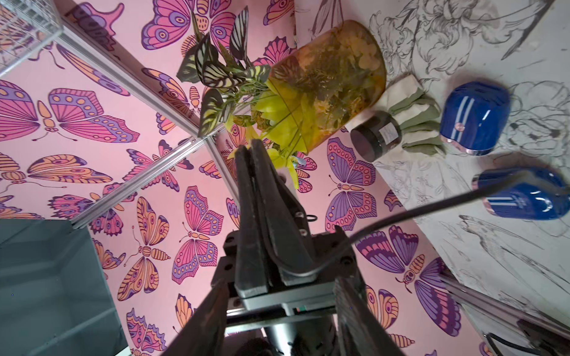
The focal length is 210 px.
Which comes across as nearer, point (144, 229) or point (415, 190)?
point (415, 190)

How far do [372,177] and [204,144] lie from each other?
568 mm

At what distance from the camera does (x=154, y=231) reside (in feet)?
2.38

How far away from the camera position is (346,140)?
68.5cm

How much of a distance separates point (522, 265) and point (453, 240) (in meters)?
0.12

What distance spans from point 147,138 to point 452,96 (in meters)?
0.71

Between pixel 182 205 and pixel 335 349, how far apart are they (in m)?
0.69

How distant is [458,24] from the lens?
0.21 meters

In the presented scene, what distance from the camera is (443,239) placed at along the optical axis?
46.2 cm

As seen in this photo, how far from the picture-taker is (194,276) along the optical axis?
68.8 centimetres

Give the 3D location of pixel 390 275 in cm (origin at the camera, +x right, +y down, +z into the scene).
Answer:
(30.5, 26.4, 61.5)

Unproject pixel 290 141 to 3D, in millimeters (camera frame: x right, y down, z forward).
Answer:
(9, -57, 340)

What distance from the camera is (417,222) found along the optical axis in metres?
0.53

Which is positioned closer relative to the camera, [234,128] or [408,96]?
[408,96]

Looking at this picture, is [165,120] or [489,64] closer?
[489,64]

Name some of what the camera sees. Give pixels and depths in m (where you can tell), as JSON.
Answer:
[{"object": "black charging cable", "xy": [437, 207]}, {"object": "folded cloth", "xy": [414, 121], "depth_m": 0.321}, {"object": "black jar", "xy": [373, 137], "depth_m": 0.362}]

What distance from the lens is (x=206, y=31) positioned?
452 mm

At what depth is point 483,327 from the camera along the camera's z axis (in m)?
0.52
